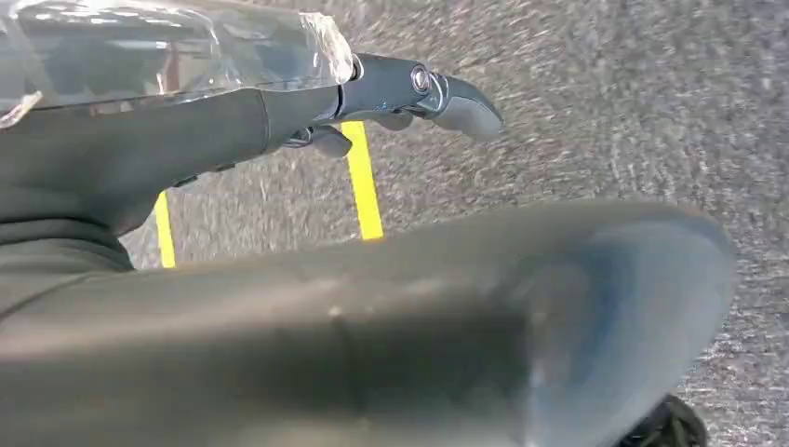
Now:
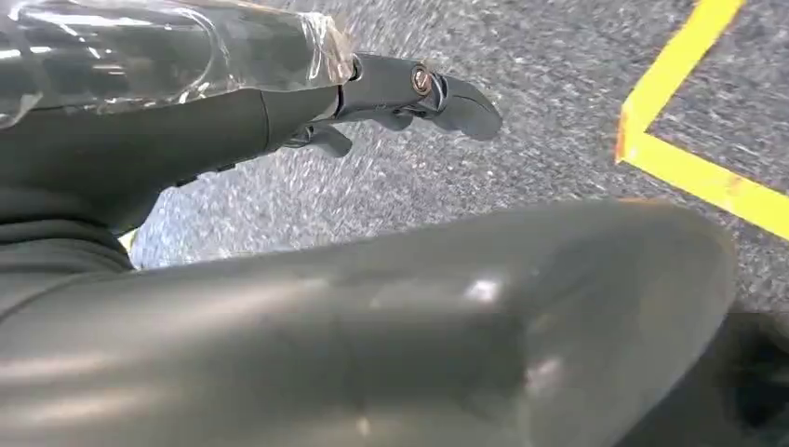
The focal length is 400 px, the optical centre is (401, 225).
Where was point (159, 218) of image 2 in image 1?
hidden
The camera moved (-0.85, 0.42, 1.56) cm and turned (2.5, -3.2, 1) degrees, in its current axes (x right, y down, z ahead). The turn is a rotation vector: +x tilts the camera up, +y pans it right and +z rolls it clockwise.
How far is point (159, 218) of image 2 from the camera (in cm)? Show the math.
In image 1: hidden, so can't triangulate
Depth by eye ≈ 91.2 cm
